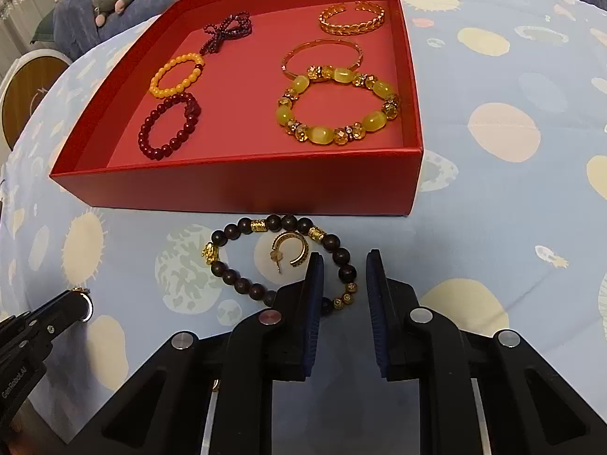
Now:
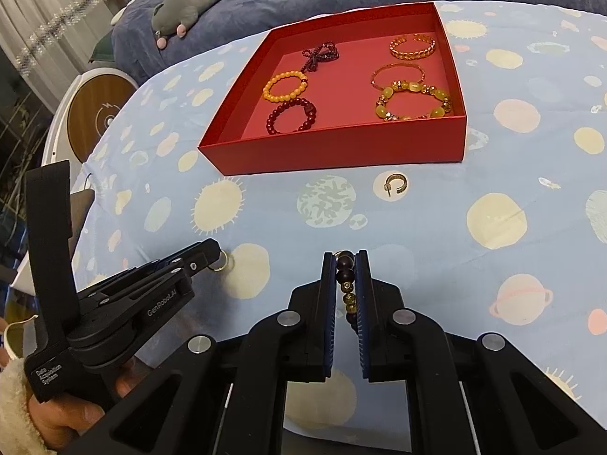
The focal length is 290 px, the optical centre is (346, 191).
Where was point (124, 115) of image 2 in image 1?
[41, 108]
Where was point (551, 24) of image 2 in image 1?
[542, 7]
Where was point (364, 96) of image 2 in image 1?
[270, 88]
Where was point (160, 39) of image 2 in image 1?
[99, 16]
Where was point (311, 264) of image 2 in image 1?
hidden
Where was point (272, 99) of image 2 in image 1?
[157, 95]
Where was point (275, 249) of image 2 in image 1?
[131, 332]
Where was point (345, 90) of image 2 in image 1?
[245, 80]
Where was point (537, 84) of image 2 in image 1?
[532, 82]
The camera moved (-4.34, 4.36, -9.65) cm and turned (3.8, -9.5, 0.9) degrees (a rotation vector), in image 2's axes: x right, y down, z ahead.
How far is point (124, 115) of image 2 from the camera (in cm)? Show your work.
In image 1: (41, 108)
Lens distortion: too large to triangulate
Depth: about 53.7 cm
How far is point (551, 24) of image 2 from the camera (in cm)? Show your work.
In image 1: (542, 7)
Lens distortion: too large to triangulate
Depth: about 31.0 cm
